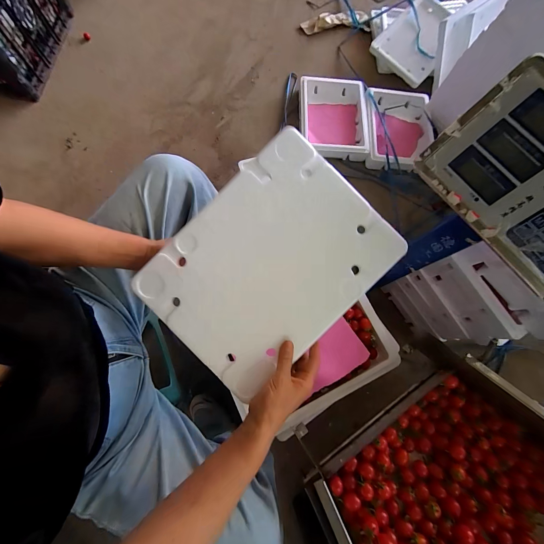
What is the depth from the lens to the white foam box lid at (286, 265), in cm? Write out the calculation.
Edge pixels: (187, 347), (350, 184)
Real size across the line of sight: about 34.8 cm
Size in the image = sqrt((350 - 187)^2 + (347 - 184)^2) = 231 px
Focal length: about 270 px
Depth = focal length * real size / size in the image = 270 * 34.8 / 231 = 40.7 cm
